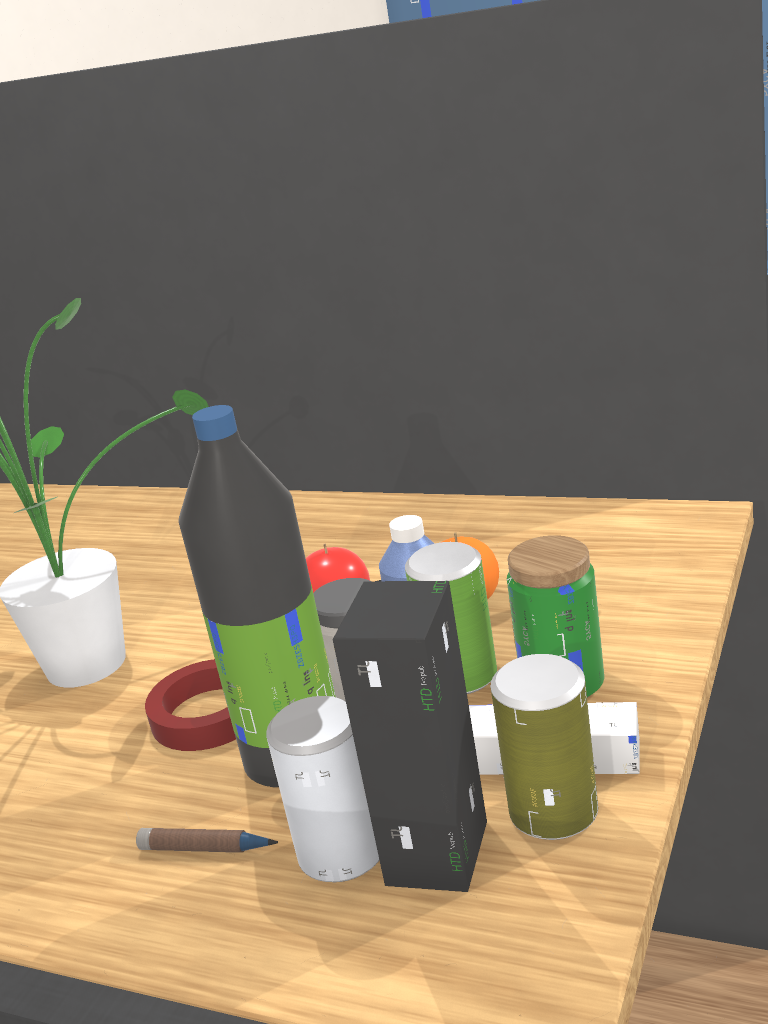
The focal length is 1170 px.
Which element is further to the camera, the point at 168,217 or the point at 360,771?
the point at 168,217

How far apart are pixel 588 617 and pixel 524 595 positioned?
58 millimetres

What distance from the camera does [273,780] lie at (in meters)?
0.951

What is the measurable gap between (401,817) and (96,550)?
1.676 ft

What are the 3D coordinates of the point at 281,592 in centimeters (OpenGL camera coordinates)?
(-7.7, -6.1, -88.3)

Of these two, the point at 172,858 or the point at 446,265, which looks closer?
the point at 172,858

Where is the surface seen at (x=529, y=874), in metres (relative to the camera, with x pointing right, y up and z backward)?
(0.102, -0.254, -0.820)

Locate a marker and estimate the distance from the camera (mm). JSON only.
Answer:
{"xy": [199, 840], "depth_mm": 889}

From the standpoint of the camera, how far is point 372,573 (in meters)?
1.254

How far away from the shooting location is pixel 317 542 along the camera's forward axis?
134.3 centimetres

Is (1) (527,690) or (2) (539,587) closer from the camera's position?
(1) (527,690)

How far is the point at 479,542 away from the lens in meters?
1.143

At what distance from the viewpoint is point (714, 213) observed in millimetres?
1213

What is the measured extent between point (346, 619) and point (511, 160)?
696 millimetres

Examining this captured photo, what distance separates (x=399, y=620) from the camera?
2.458 feet

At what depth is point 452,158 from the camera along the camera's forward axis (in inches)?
50.81

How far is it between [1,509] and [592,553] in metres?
0.825

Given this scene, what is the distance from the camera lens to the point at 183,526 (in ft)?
2.862
